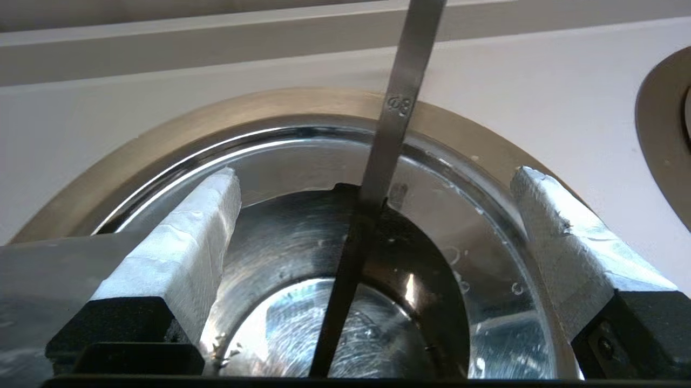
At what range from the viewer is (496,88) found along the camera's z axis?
0.805 feet

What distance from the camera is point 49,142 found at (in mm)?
208

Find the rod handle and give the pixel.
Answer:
[397,108]

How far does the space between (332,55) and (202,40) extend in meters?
0.088

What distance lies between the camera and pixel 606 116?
232mm

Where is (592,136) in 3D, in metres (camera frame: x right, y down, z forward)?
(0.158, -0.040, 0.222)

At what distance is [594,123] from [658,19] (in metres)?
0.119

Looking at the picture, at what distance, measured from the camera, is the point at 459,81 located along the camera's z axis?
0.813ft

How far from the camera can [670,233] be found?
18.1 centimetres

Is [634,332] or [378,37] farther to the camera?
[378,37]

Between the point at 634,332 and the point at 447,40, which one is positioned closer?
the point at 634,332

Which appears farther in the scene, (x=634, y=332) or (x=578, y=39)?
(x=578, y=39)

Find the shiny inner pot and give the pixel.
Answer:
(324, 317)

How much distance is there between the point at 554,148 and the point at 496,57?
3.52 inches

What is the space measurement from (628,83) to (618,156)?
7.9 cm

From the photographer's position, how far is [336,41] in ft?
0.804

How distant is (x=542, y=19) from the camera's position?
0.853 feet

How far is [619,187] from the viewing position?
0.199m

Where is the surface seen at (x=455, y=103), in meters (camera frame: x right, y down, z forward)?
(0.074, -0.065, 0.237)
